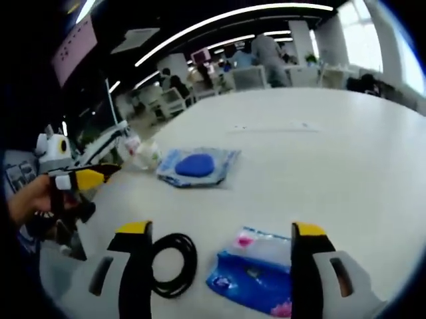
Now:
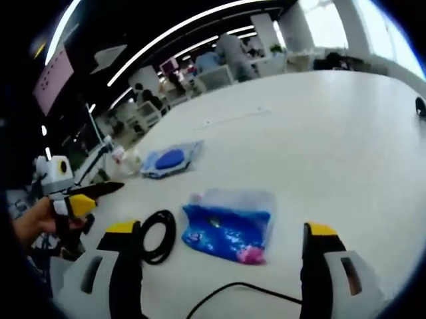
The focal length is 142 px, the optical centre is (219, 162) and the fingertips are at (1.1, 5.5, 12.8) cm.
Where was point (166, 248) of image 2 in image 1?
[183, 283]
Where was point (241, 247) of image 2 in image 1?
[277, 302]
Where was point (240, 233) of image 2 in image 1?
[280, 288]
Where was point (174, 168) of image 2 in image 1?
[201, 180]
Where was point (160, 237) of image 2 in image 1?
[175, 269]
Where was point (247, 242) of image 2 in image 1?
[285, 298]
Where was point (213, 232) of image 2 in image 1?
[248, 282]
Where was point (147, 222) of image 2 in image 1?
[160, 242]
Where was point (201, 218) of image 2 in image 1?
[237, 267]
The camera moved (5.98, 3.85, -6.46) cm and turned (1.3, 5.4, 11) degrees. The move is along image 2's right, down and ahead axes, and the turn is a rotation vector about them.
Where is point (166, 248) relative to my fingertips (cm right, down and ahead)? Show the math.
Same point in image 1: (183, 283)
Lens distortion: too large to triangulate
Depth by eye ~ 19.5 cm
Right of the camera ~ -8.9 cm
Down from the camera ~ 14.7 cm
Offset = (right, down, depth) - fingertips = (-8.9, 14.7, 19.5) - (1.1, 5.5, 12.8) = (-10.0, 9.2, 6.7) cm
Between the fingers? no
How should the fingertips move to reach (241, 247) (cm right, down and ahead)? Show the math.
Same point in image 1: (277, 302)
Lens distortion: too large to triangulate
Depth by eye ~ 15.6 cm
Right of the camera ~ 2.8 cm
Down from the camera ~ 10.9 cm
Offset = (right, down, depth) - fingertips = (2.8, 10.9, 15.6) - (1.1, 5.5, 12.8) = (1.7, 5.4, 2.8) cm
Between the fingers? no
